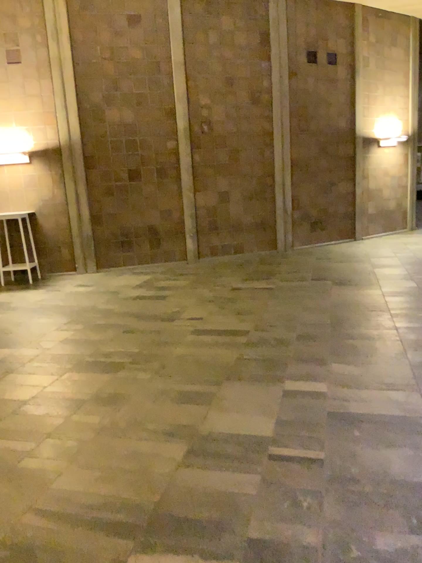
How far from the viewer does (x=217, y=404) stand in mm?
3164

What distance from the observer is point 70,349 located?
447cm

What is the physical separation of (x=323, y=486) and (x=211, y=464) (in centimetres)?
59

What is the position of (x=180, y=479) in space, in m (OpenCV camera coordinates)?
(-0.15, 1.04, 2.38)

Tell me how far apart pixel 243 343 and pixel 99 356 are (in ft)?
4.40

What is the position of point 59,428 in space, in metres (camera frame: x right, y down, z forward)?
(-0.95, 0.97, 2.96)

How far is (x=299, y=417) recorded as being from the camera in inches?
115

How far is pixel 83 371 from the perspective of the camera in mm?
3902

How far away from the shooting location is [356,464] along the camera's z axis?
7.93 feet

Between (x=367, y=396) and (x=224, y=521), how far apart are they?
1.49m

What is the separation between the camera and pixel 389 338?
4188 mm

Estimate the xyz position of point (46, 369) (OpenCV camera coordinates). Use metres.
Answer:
(-1.40, 0.81, 4.00)

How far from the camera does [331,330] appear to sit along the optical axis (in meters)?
4.53

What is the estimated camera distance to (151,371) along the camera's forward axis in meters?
3.83

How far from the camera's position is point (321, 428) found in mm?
2773

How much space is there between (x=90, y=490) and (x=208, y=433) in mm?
766

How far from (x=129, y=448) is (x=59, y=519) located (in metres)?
0.60
